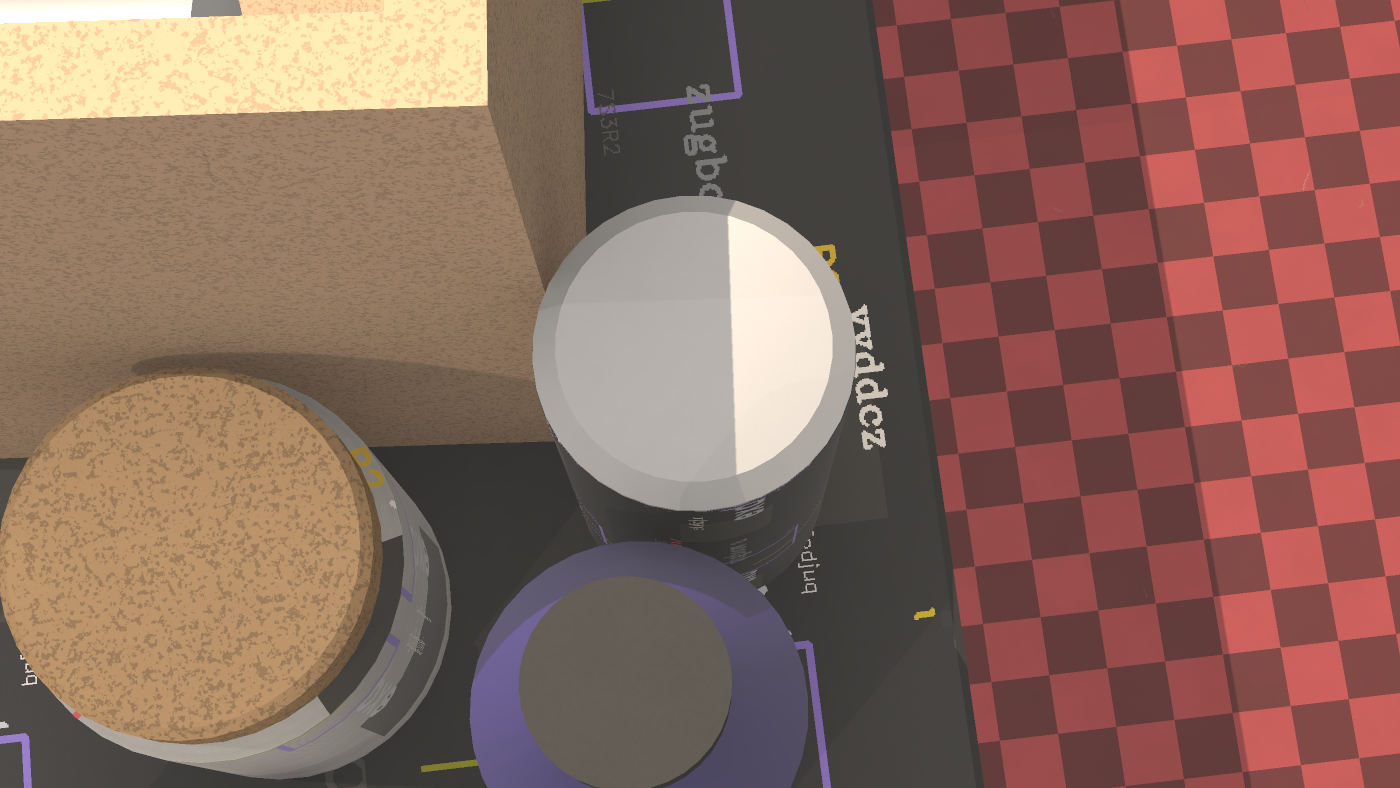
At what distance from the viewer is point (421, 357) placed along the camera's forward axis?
410 mm

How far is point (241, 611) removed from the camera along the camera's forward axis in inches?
15.21

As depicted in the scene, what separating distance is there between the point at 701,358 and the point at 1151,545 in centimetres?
101.2

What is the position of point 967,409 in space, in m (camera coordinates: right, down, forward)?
(0.162, 0.009, 1.348)

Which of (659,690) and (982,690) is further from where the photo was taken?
(982,690)

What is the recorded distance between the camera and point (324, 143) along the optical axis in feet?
0.951

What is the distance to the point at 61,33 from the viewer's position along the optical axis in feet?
0.919

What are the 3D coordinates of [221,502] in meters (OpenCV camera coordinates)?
(-0.084, 0.019, 0.390)

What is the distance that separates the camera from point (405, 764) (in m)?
0.478

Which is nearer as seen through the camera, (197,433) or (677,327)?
(677,327)

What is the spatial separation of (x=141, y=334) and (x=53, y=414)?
0.072 meters

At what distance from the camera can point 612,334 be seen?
0.360 metres

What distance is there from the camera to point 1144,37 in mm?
1397

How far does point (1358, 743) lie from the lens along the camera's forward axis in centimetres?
130.3

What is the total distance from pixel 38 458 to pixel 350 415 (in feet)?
0.264

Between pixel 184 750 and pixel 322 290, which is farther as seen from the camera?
pixel 184 750

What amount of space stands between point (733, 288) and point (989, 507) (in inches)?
39.05
